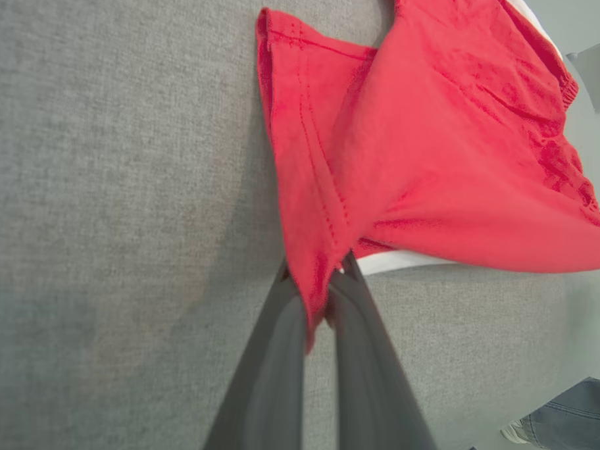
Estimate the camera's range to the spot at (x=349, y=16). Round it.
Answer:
7 inches
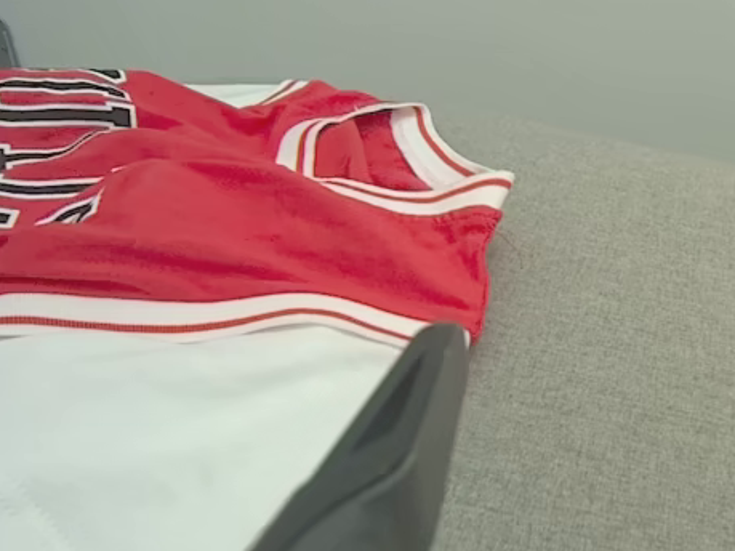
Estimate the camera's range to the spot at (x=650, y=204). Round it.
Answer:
14 inches
